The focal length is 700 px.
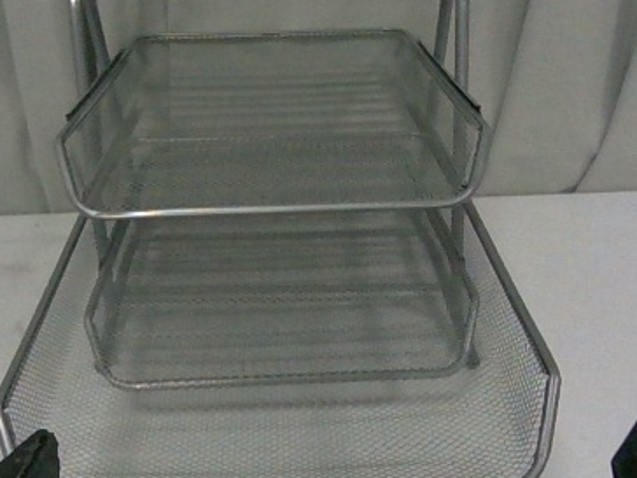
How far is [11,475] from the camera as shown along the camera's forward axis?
0.269 ft

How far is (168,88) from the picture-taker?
0.687m

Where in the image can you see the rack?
[277, 452]

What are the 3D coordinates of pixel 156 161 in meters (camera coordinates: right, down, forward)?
(-0.160, -0.076, 0.683)

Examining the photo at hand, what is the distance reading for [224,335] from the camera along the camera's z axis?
0.553 m

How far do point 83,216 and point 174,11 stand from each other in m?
0.300

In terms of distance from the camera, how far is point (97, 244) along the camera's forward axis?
1.668ft

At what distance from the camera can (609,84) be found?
2.406ft

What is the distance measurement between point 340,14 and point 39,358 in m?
0.455

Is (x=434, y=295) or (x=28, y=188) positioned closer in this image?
(x=434, y=295)

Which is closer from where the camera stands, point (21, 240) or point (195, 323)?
point (195, 323)

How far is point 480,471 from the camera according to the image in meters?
0.318

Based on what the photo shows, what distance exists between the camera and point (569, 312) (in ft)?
1.967

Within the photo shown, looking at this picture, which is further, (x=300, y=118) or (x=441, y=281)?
(x=300, y=118)

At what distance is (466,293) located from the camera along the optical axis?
462 millimetres

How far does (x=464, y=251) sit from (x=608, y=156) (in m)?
0.365

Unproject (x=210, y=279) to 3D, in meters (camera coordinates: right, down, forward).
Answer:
(-0.097, 0.036, 0.622)

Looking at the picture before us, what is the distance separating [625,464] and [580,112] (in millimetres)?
689
